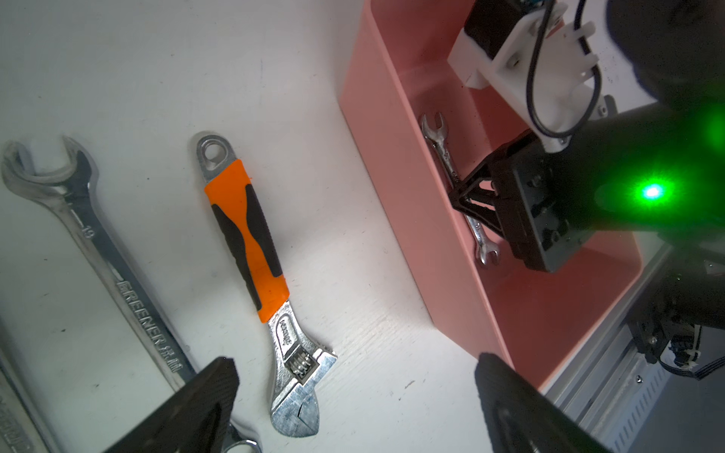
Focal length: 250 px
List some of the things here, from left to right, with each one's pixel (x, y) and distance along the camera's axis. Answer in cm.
small silver open-end wrench: [67, 191]; 14.4 cm
small silver open-end wrench: [301, 362]; 17.6 cm

